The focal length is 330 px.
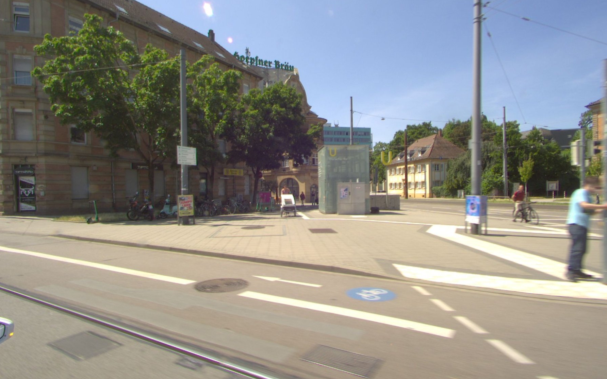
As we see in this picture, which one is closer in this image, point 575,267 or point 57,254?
point 575,267

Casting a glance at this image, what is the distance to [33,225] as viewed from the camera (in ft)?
52.6

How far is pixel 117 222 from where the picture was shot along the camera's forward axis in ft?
56.0

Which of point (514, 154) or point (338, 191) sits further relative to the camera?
point (514, 154)

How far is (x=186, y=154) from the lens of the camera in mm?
14677

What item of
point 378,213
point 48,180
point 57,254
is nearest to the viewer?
point 57,254

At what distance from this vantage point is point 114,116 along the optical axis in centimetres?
1985

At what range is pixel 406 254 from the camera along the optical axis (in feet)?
25.5

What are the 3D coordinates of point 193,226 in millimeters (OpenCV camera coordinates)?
(-4465, 1457, 13671)

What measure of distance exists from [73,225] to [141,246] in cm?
853

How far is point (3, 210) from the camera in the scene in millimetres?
22862

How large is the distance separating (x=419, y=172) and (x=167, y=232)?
62.0 meters

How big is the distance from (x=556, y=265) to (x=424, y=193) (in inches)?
2437

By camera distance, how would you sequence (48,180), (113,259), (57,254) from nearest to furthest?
(113,259) → (57,254) → (48,180)

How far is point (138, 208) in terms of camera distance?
18.6 m

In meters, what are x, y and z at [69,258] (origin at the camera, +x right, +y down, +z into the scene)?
(-5.74, 1.62, 8.30)

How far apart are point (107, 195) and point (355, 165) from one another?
19.8 m

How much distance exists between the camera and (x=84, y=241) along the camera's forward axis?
37.2ft

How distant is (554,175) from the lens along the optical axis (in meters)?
49.0

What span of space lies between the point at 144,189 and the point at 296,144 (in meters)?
14.7

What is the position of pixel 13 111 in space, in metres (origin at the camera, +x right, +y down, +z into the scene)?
(-19.51, -5.05, 22.93)

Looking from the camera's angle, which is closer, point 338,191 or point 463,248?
point 463,248

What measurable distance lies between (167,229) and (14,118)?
18.4 metres
